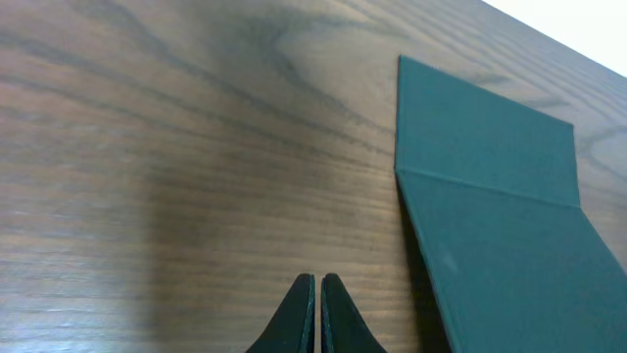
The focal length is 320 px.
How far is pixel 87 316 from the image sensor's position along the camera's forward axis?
0.120 m

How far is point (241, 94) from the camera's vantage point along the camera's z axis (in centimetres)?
16.0

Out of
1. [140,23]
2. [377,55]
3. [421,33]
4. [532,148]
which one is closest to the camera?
[140,23]

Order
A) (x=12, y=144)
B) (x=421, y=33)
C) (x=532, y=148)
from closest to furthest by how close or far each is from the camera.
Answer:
(x=12, y=144) < (x=421, y=33) < (x=532, y=148)

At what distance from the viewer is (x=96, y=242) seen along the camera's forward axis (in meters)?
0.125

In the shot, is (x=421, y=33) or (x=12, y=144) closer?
(x=12, y=144)

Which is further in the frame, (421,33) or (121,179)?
(421,33)

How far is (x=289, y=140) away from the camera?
168 mm

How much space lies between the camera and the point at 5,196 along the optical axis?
0.377ft

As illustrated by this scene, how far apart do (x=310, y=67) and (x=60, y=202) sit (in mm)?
133

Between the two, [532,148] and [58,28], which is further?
[532,148]

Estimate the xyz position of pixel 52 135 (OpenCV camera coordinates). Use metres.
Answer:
(-0.104, -0.016, 0.124)

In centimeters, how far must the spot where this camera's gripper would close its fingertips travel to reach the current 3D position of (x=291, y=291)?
1.8

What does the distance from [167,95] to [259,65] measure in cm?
4.9

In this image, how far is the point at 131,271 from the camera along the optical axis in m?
0.128

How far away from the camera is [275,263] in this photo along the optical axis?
0.155 m

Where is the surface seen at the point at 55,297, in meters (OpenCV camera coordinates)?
(-0.097, 0.045, 0.117)

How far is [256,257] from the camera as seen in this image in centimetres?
15.1

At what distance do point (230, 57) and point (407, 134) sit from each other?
115 millimetres

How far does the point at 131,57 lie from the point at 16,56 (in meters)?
0.039

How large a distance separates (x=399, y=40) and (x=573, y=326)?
0.203 metres

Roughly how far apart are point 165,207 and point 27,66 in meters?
0.075

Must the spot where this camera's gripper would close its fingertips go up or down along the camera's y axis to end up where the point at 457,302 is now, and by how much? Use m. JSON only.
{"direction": "down", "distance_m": 0.026}

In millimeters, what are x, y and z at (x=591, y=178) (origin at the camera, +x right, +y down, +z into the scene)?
(259, 1, 297)

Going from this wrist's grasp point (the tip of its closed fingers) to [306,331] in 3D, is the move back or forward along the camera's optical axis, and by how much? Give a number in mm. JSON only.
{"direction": "back", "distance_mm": 28}

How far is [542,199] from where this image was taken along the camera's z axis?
0.840ft

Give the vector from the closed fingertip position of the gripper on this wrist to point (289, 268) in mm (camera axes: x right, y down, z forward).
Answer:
(-12, 11, 62)
